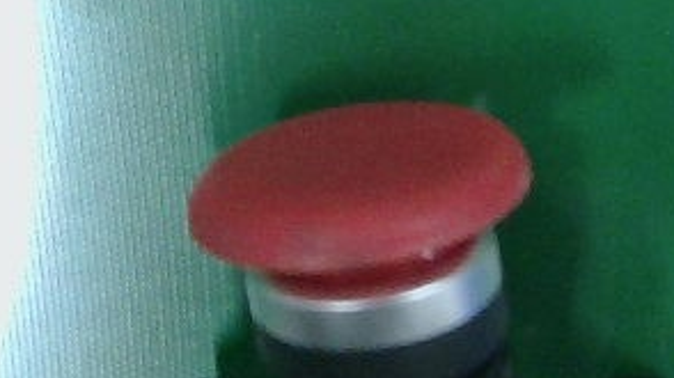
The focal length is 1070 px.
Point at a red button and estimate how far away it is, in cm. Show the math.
Pixel: (372, 195)
Edges: (190, 227), (530, 170)
Span in the image = √((530 - 190)² + (227 - 170)²) = 345 px
Actual span ≈ 3.9 cm
Distance from the camera = focal length · actual span / span in the image = 1070 · 3.9 / 345 = 12.1 cm
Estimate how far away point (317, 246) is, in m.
0.113
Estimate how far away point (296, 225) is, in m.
0.114
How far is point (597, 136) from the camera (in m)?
0.136
